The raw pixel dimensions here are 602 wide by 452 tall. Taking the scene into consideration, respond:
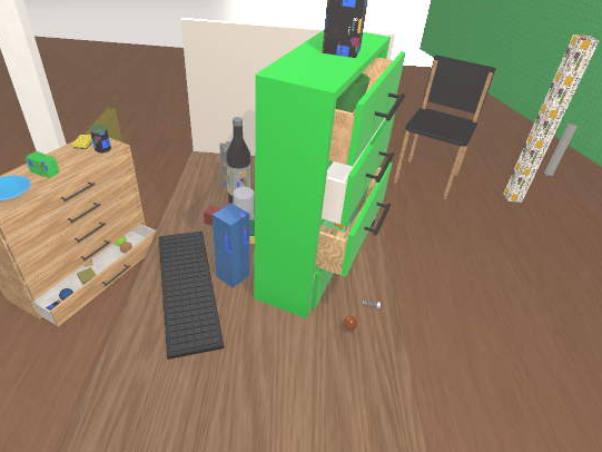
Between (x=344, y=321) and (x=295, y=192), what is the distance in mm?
378

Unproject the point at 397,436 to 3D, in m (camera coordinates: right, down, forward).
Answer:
(0.200, 0.436, 0.900)

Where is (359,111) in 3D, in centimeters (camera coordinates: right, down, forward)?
(10.5, -20.3, 77.6)

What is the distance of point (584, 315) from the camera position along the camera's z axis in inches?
94.55

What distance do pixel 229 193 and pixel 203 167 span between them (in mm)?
262

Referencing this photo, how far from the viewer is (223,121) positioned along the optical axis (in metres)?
1.734

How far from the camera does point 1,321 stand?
2098mm

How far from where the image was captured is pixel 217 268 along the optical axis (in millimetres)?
1191

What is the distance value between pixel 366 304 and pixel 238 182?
1.885ft

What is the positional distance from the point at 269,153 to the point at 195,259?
19.64 inches

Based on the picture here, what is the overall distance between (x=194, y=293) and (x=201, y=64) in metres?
0.896

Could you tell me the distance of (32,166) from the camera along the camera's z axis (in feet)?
6.469

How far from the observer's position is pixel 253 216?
4.518ft

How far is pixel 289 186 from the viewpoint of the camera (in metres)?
0.901

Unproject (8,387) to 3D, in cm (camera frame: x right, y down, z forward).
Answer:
(-124.3, 68.8, 183.9)

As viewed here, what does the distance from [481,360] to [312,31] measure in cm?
168.5

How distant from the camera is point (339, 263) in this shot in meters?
1.005

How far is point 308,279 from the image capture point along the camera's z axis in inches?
40.86
